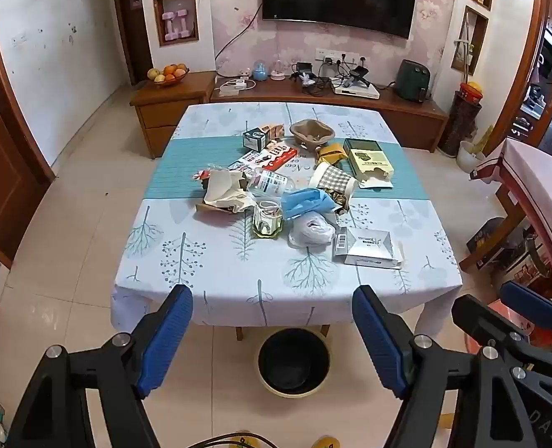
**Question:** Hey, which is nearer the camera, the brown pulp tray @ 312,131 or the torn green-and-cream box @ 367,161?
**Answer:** The torn green-and-cream box

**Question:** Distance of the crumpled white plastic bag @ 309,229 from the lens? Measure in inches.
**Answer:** 16.6 inches

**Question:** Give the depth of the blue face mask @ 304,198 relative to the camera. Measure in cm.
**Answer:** 42.2 centimeters

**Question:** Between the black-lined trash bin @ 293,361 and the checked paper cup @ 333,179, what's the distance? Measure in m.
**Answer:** 0.726 meters

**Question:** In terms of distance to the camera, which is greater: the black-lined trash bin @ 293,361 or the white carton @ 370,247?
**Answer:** The black-lined trash bin

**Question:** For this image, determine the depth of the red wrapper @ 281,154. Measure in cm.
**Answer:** 58.9 centimeters

